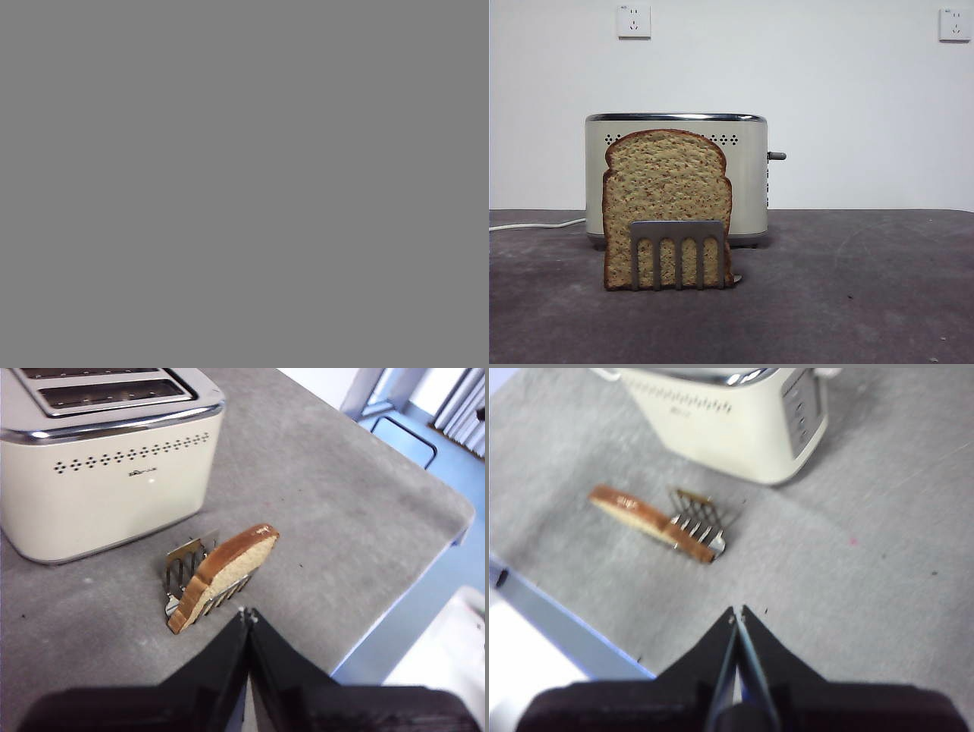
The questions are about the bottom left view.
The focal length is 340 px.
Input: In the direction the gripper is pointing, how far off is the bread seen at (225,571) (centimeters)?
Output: approximately 17.8 cm
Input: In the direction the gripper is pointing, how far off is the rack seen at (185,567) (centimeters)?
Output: approximately 29.6 cm
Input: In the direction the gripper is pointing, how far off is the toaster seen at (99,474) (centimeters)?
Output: approximately 22.2 cm
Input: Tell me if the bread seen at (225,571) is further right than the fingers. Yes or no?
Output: no
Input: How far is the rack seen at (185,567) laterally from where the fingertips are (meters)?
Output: left by 0.081 m
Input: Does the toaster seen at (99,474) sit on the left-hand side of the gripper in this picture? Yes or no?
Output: yes
